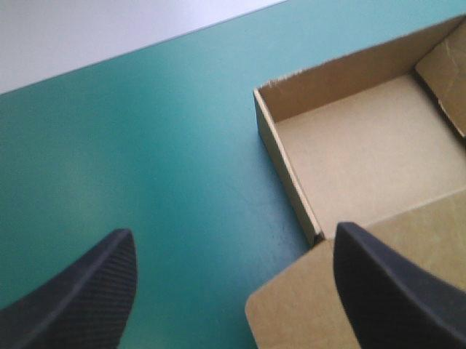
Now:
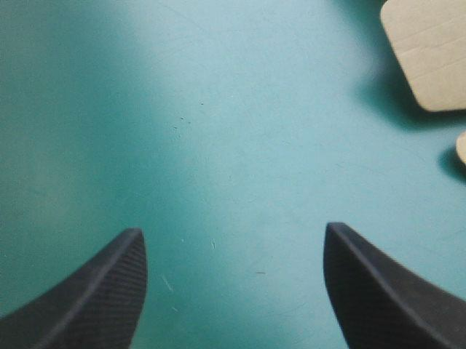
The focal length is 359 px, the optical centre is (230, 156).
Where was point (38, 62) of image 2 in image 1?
[88, 233]
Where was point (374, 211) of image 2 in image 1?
out of view
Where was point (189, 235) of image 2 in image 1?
out of view
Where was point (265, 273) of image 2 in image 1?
out of view
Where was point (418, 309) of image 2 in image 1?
on the gripper
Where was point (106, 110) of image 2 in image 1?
[152, 296]
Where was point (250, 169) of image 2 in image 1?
out of view
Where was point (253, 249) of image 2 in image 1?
out of view
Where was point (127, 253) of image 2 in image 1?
on the gripper
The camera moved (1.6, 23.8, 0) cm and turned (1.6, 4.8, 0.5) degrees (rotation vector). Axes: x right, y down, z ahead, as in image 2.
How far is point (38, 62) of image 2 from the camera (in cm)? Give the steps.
Same point in image 1: (88, 233)
Lens distortion: small
With the camera's turn undone = (88, 233) rotated by (-1.6, -4.8, -0.5) degrees = (52, 248)
Disparity in y = 248 - 62 = 186 px
Pixels from centre = 248 - 156 = 92 px
Depth = (focal length × move down - pixels from centre × move ahead) / disparity = (359 × 23.8 - 92 × 0) / 186 = (8544.2 - 0) / 186 = 8544.2 / 186 = 45.9 cm
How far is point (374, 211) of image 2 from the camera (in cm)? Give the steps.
Same point in image 1: out of view, so can't triangulate
Depth by eye ≈ 35.5 cm
